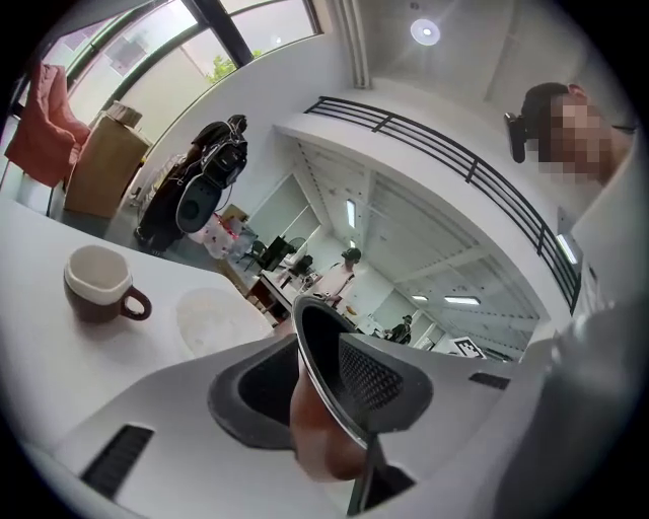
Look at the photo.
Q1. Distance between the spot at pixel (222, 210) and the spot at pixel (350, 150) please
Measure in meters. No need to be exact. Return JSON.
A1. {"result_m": 2.5}

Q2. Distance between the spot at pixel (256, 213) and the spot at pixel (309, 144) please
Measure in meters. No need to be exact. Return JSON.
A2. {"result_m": 1.9}

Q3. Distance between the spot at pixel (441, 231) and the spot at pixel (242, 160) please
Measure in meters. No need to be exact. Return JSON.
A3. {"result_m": 2.7}

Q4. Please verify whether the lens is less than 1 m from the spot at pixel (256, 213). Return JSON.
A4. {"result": false}

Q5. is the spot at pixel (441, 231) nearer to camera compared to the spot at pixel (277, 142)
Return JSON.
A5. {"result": true}

